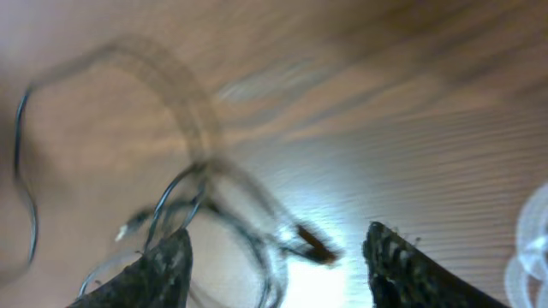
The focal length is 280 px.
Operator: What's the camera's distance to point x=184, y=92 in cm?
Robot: 24 cm.
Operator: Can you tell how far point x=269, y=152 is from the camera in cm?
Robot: 22 cm.
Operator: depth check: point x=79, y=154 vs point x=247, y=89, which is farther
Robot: Point x=79, y=154.
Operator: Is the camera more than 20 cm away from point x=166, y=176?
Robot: Yes.
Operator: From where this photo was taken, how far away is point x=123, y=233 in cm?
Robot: 30 cm.
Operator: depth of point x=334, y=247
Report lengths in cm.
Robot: 21 cm.
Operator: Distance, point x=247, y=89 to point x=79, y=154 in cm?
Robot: 22 cm.
